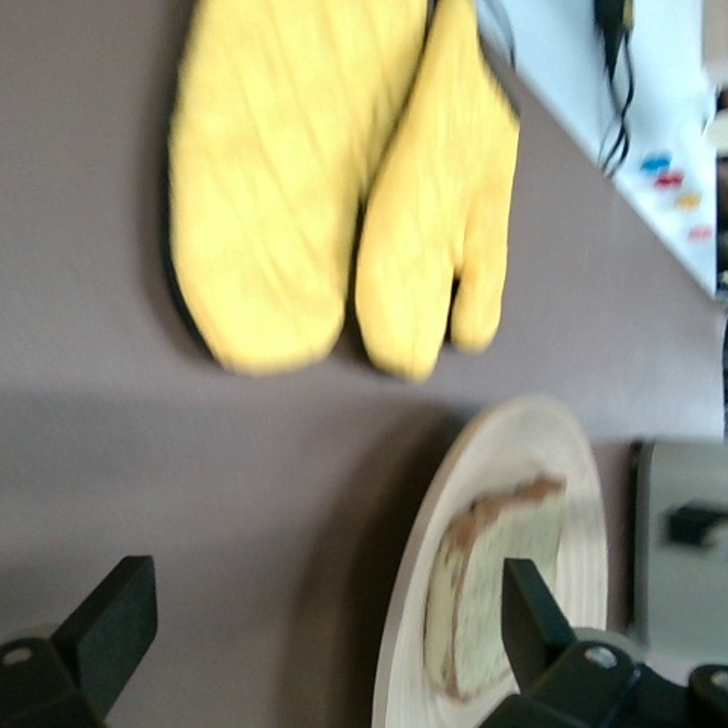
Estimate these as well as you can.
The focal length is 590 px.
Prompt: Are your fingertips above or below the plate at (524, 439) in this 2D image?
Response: below

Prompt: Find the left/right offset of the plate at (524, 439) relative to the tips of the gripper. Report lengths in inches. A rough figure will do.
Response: 5 to the right

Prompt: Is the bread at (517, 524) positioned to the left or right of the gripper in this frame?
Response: right

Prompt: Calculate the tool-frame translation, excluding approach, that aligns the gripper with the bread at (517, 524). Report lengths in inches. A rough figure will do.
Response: 4 to the right, then 2 down

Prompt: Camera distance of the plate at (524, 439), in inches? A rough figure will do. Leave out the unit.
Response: 15

